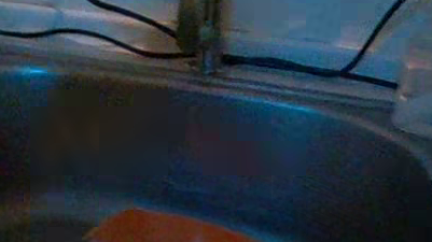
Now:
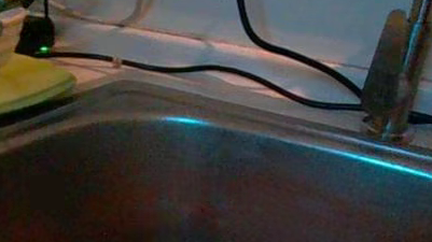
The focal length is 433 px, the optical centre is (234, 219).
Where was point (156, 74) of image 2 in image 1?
[14, 39]
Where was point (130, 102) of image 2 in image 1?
out of view
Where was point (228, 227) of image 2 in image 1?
[93, 161]
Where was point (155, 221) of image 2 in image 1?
[27, 162]
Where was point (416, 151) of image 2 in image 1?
[225, 80]
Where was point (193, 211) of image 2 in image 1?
[60, 151]
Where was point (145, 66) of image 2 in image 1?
[3, 32]
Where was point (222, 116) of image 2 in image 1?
[73, 66]
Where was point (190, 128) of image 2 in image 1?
[45, 77]
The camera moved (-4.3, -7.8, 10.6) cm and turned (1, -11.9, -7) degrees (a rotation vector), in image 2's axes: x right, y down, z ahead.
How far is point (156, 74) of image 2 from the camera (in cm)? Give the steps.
Match in image 1: (14, 39)
Lens distortion: small
With the camera's turn undone = (14, 39) rotated by (-1, 11.9, 7) degrees = (139, 42)
Shift in y = 42 - 74 = -32 px
Pixels from centre = 42 - 219 = -177 px
Depth = (focal length × move down - pixels from centre × move ahead) / shift = (433 × (-7.8) - (-177) × 10.6) / (-32) = (-3377.4 - (-1876.2)) / (-32) = -1501.2 / (-32) = 46.9 cm
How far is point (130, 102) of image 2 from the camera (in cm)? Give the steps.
Match in image 1: out of view, so can't triangulate
Estimated depth ≈ 40.1 cm
